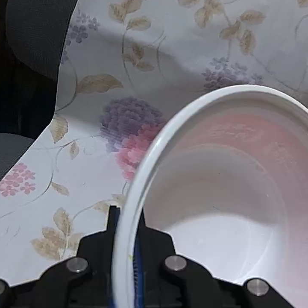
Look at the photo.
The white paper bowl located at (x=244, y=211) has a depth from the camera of 15.3 cm.
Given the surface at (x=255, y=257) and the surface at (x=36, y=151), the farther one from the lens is the surface at (x=36, y=151).
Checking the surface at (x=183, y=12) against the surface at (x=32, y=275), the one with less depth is the surface at (x=32, y=275).
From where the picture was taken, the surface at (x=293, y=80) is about 27.9 cm away.
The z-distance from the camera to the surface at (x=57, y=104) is 34.5 cm.
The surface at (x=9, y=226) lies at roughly 21.6 cm from the camera.
